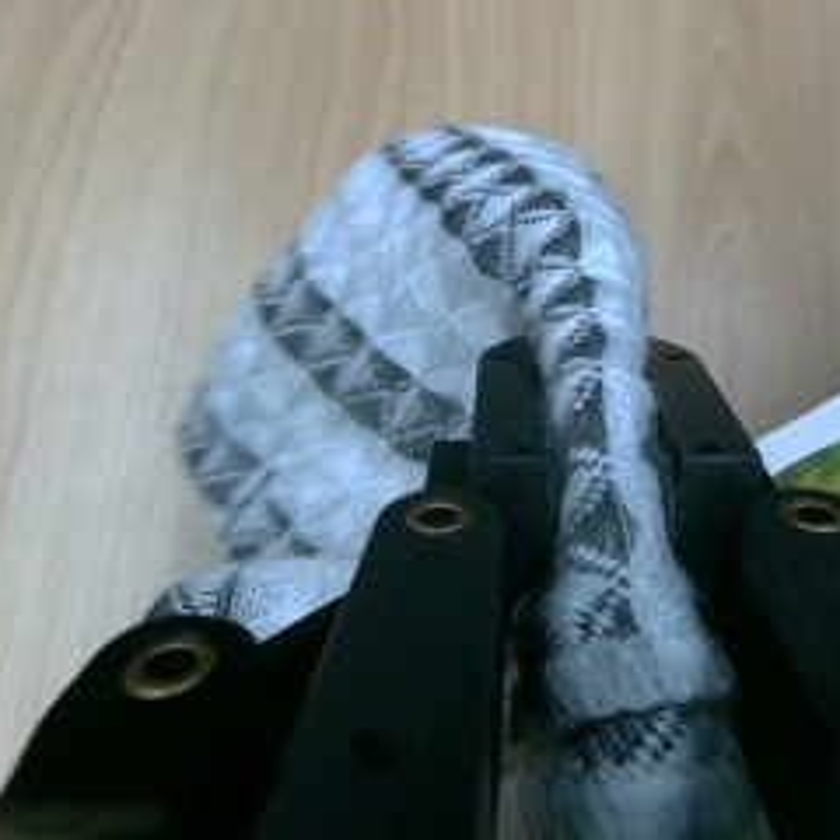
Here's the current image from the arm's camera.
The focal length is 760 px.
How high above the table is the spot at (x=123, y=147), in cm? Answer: 0.0 centimetres
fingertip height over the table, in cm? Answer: 11.6 centimetres
